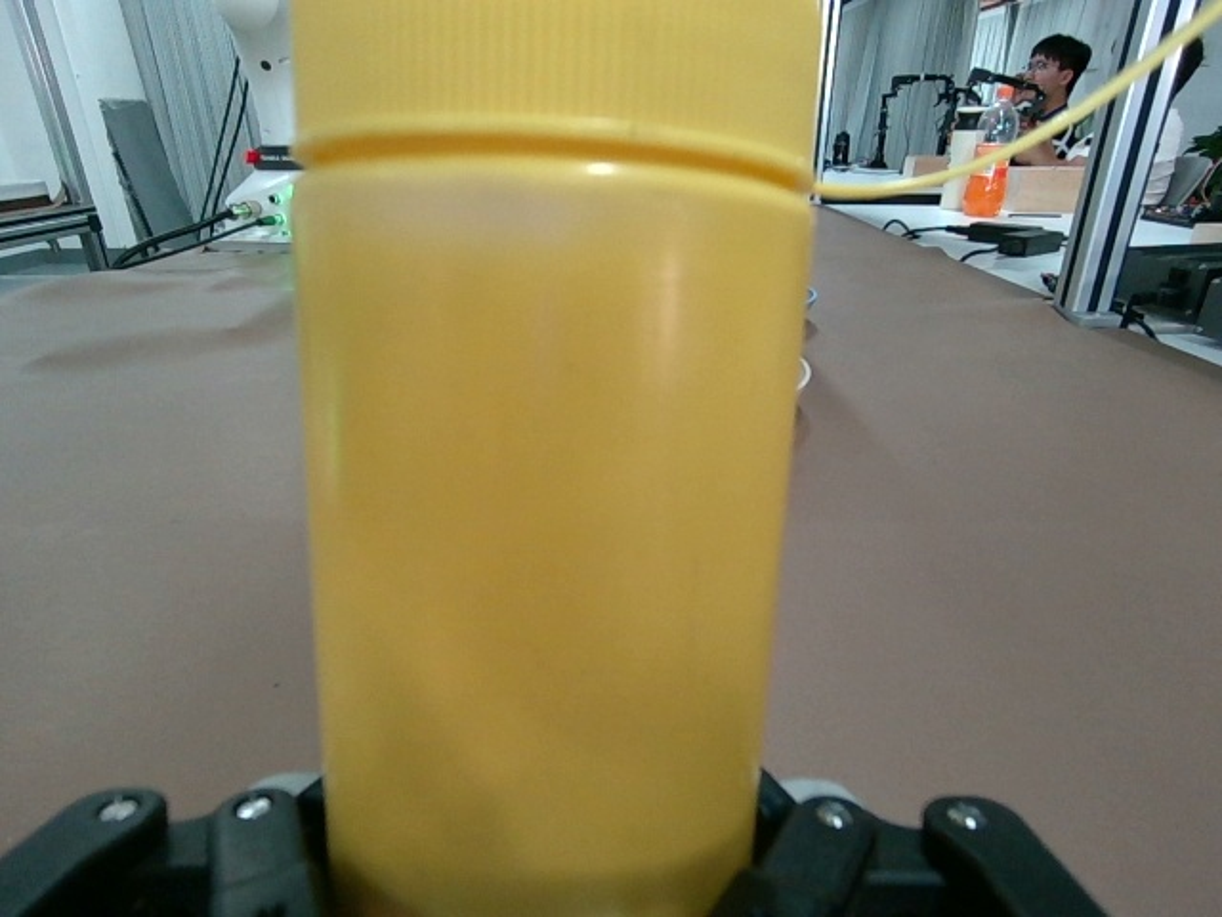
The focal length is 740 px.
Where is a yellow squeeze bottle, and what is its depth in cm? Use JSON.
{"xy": [554, 459], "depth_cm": 7.5}
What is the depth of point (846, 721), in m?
0.240
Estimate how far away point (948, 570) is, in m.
0.319
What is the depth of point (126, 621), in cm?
29.4
